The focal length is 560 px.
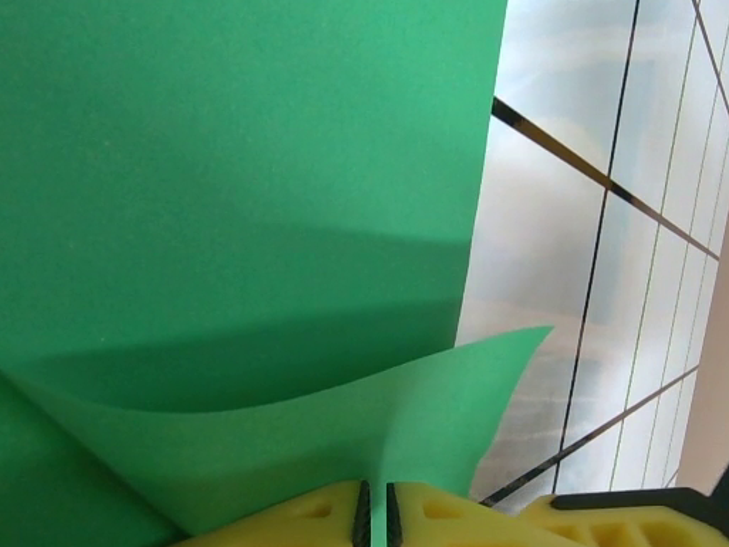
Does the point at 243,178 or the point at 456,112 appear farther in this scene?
the point at 456,112

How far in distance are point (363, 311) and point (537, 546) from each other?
0.044m

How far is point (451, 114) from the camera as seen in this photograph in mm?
108

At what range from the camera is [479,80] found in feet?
0.376

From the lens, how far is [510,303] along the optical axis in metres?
0.147

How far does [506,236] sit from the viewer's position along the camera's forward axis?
0.139 meters

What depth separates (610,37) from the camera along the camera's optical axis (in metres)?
0.179

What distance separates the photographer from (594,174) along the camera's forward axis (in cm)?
18.7

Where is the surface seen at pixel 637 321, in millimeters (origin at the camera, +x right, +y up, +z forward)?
(134, -24, 273)

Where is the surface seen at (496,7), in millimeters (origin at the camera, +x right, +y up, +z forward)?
(27, 53, 115)

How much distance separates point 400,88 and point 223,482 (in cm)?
6.7

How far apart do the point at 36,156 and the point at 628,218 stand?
0.224 meters

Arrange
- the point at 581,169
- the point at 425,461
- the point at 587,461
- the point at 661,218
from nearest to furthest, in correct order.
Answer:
the point at 425,461 → the point at 581,169 → the point at 587,461 → the point at 661,218

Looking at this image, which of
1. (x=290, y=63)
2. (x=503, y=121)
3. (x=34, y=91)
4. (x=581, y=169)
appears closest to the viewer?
(x=34, y=91)

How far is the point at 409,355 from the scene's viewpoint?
0.355ft

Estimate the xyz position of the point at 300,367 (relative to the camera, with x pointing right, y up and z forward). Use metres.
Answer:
(-0.010, -0.014, 0.085)

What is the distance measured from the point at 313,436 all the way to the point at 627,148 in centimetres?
18.4

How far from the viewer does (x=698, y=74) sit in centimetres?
29.9

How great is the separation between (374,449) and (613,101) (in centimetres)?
15.4

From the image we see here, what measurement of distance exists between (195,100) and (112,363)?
3.1 cm

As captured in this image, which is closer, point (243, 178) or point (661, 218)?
point (243, 178)

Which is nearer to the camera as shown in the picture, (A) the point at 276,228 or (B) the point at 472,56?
(A) the point at 276,228

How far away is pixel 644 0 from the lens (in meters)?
0.202
